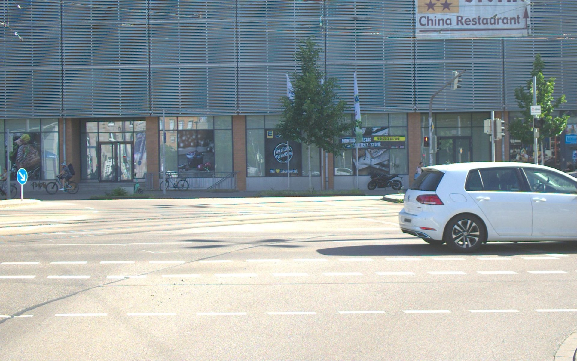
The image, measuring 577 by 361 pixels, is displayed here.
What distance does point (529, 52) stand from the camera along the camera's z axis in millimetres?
62135

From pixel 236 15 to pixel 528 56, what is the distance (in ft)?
58.5

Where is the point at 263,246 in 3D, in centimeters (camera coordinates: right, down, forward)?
(-39, 117, 1729)

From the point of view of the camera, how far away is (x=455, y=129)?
6486 cm

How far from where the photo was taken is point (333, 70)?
205 feet

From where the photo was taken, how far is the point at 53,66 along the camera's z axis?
207 feet

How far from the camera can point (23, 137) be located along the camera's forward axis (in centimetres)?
5469

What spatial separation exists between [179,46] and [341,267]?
4995 cm

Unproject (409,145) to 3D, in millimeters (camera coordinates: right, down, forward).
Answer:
(7508, -1880, 62826)

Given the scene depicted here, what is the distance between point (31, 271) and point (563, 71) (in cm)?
5266

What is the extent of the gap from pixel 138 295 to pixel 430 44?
52.6m

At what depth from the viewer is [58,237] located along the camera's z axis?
19561 mm

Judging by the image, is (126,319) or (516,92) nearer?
(126,319)

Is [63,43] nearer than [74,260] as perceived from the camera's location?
No

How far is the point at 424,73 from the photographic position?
62215mm

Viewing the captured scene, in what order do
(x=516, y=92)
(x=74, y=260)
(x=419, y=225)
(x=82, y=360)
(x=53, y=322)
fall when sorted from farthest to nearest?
(x=516, y=92) → (x=419, y=225) → (x=74, y=260) → (x=53, y=322) → (x=82, y=360)

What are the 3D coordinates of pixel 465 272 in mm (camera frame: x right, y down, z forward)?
(2405, 1271, 13813)

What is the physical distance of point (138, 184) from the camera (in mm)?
55757

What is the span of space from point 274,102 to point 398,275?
49449mm

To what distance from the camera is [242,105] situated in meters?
62.7

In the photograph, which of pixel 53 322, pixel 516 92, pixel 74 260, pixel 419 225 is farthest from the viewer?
pixel 516 92

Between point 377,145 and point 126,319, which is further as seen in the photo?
point 377,145

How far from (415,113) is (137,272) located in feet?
165
